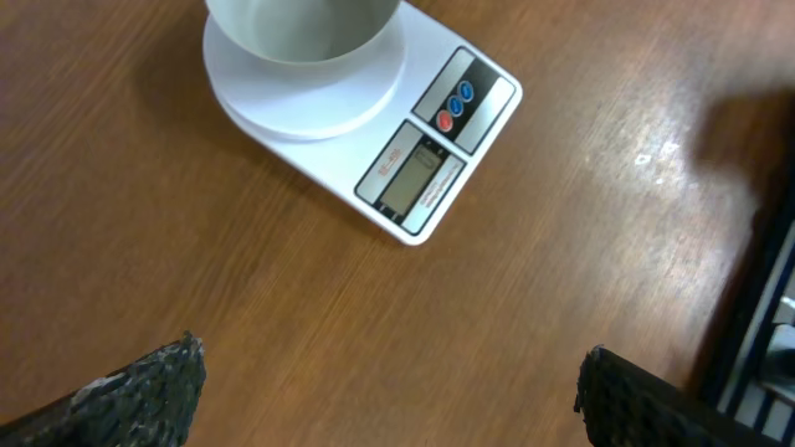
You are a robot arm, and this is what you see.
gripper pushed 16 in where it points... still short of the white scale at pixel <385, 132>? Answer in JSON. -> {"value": false}
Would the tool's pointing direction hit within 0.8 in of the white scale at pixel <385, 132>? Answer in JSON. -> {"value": true}
